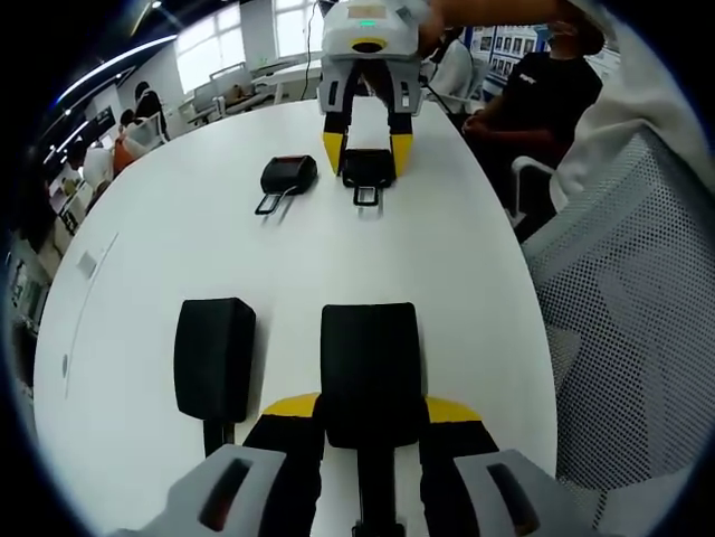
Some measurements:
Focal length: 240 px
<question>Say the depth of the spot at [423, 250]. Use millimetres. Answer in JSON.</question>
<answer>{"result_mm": 179}</answer>
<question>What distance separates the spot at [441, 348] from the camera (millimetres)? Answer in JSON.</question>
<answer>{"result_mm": 139}</answer>
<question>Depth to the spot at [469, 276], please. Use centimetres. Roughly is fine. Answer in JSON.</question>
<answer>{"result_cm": 17}</answer>
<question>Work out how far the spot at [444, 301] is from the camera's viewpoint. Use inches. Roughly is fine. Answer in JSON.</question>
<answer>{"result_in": 6}</answer>
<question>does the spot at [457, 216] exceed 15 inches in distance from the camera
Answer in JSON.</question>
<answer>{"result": false}</answer>
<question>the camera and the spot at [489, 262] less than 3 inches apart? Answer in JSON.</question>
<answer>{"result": false}</answer>
